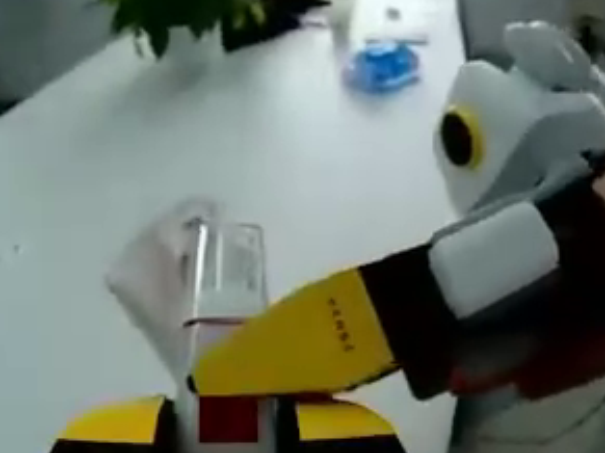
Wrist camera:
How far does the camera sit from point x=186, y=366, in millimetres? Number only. 106
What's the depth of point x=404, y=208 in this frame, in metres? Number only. 0.510
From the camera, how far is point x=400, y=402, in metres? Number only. 0.335
